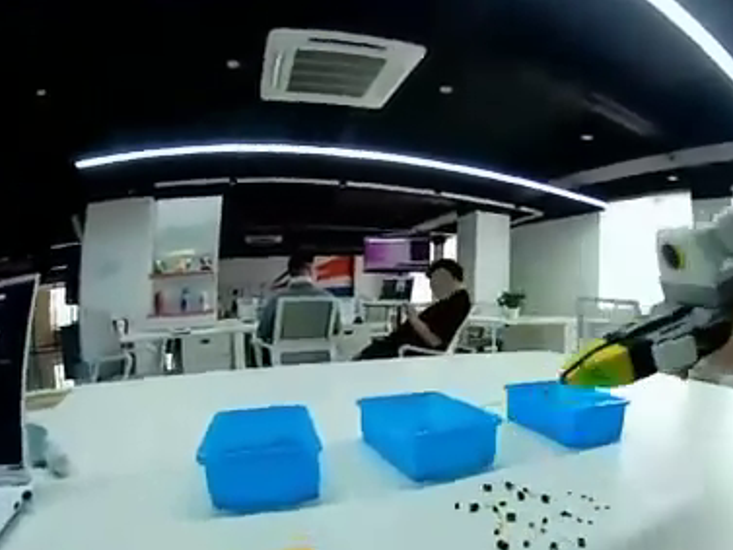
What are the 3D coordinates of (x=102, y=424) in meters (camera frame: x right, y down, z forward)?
(-0.492, 0.222, 0.593)

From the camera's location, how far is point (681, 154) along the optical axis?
3012 mm

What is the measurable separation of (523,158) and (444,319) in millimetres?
2492

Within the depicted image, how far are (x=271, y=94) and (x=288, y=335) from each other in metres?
1.727

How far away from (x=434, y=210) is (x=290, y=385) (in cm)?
470.1

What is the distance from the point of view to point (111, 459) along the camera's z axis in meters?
0.438

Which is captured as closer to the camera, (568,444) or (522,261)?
(568,444)

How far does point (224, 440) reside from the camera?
451 millimetres

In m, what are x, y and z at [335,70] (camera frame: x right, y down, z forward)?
(-0.263, -1.349, 2.460)

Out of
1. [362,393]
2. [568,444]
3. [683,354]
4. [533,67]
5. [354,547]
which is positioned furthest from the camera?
[533,67]

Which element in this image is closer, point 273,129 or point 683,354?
point 683,354

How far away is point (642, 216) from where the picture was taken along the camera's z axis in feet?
13.456

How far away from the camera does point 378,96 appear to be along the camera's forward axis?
9.212ft

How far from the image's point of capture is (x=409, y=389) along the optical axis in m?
0.810

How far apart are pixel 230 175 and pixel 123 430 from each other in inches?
181.46

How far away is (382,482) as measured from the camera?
0.374m

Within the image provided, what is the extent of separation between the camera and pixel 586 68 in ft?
7.492

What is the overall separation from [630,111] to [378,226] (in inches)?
133.63

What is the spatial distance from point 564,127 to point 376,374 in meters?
3.168

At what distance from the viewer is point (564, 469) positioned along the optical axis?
370 millimetres

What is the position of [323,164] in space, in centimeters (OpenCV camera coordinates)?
(-51.2, -125.8, 451.4)

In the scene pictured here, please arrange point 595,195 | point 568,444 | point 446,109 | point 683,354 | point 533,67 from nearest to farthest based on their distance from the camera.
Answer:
point 683,354 < point 568,444 < point 533,67 < point 446,109 < point 595,195

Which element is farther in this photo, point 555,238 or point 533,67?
point 555,238
